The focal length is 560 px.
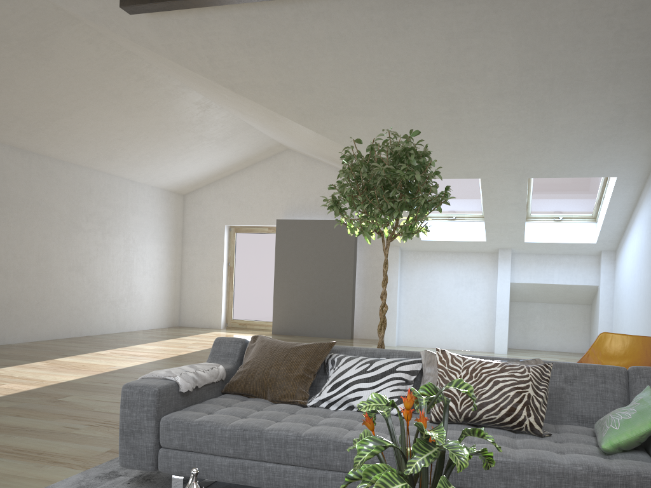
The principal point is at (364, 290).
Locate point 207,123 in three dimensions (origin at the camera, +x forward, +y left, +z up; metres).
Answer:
(9.08, 2.53, 2.69)

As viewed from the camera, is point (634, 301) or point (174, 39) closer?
point (174, 39)

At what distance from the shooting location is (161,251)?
11.2 metres

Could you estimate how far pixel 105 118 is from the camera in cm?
794

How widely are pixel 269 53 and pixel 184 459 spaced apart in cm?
452

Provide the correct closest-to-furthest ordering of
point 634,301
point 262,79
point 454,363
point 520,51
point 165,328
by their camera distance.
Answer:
point 454,363 → point 520,51 → point 262,79 → point 634,301 → point 165,328

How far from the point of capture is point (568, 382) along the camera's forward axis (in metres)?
2.84

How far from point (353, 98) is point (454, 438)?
4.73 meters

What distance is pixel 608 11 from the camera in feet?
15.5

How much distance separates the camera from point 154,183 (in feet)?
35.3

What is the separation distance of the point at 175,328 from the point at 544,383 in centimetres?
1001

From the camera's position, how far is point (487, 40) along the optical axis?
5.21 metres

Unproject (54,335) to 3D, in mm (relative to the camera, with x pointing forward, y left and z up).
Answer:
(8708, 4787, -695)

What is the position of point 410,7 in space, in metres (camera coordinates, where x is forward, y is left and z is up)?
(4.98, -0.40, 2.50)

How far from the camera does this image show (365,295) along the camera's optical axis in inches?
427

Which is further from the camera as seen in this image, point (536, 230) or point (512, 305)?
point (512, 305)

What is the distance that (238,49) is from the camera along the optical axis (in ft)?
18.8

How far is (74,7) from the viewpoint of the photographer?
5.52 metres

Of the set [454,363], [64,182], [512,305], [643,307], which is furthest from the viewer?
[512,305]

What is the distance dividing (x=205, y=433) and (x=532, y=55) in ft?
15.1

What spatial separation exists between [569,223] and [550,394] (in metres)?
6.47

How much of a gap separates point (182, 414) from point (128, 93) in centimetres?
631

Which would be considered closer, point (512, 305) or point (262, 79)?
point (262, 79)
